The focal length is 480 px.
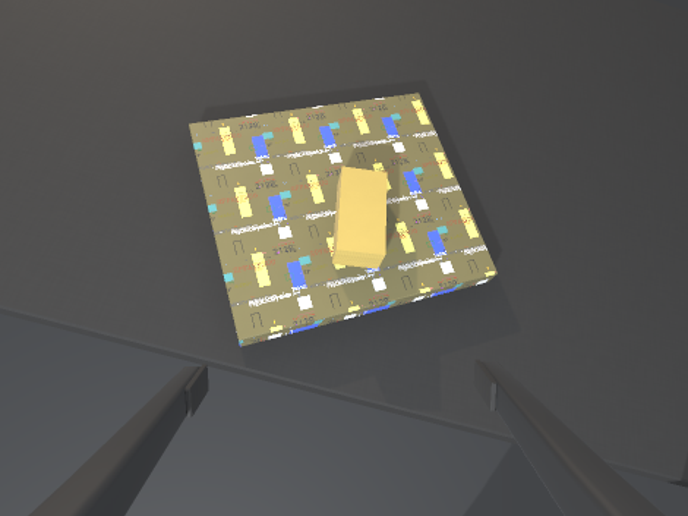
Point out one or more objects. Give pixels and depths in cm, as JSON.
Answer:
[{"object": "box", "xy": [296, 204], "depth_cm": 42.2}, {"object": "block", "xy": [360, 219], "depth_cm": 39.1}]

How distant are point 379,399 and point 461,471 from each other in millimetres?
806

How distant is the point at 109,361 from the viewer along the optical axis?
41.39 inches

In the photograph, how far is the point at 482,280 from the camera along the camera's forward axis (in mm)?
432

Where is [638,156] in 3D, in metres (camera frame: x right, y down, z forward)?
(0.339, -0.115, 0.539)

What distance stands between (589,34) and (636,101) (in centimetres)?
11.2

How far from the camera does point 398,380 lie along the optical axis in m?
0.396

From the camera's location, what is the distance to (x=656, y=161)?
0.539 metres

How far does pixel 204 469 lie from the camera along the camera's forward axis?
0.992 metres

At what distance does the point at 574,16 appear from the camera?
0.621 metres

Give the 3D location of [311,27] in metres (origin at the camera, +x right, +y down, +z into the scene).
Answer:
(-0.036, -0.259, 0.542)

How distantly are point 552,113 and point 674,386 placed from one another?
313 mm

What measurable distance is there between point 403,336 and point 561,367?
0.147 metres

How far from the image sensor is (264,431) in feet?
3.406

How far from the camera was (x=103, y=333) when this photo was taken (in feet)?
1.242
